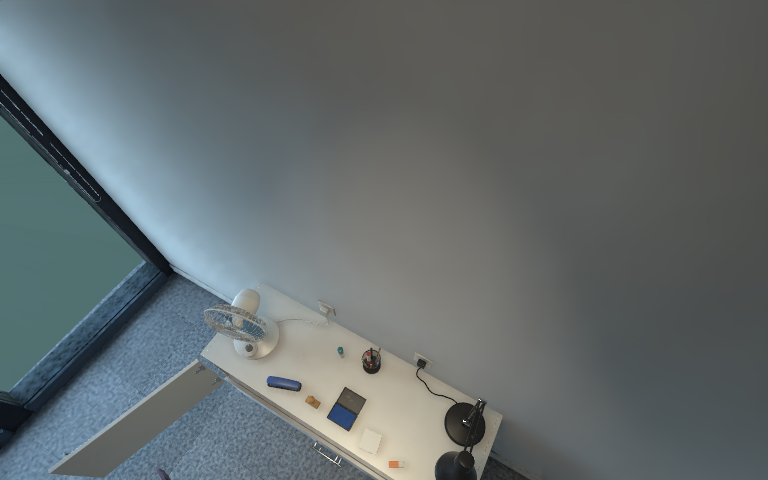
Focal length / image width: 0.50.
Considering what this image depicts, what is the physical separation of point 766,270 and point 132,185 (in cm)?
220.1

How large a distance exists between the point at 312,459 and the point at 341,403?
89.7 centimetres

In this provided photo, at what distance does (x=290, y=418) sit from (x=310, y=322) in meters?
0.535

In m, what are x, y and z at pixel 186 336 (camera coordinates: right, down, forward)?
(-1.357, 0.663, 2.734)

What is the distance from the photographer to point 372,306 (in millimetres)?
1492

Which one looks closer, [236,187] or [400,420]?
[236,187]

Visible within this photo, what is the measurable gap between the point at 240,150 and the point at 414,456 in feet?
4.355

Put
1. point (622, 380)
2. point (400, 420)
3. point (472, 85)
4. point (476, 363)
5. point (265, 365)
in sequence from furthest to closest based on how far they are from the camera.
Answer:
1. point (265, 365)
2. point (400, 420)
3. point (476, 363)
4. point (622, 380)
5. point (472, 85)

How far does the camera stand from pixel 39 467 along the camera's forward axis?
2.304m

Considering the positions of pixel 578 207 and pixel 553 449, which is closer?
pixel 578 207

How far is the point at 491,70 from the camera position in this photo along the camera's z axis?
1.819ft

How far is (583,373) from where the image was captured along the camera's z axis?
1.070 meters

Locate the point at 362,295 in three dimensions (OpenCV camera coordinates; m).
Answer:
(-0.079, 0.203, 1.458)

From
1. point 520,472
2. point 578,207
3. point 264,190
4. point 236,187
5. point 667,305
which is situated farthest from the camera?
point 520,472

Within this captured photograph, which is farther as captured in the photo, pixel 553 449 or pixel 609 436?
pixel 553 449

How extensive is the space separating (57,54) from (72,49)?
0.130 metres

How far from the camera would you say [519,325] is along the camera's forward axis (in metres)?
1.048

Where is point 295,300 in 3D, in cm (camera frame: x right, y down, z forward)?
(-43.8, 29.9, 197.0)

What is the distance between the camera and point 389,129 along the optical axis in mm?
742

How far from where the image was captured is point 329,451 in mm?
2358

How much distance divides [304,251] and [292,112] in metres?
0.654

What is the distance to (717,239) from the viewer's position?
1.888 ft

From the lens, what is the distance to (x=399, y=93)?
2.186 feet
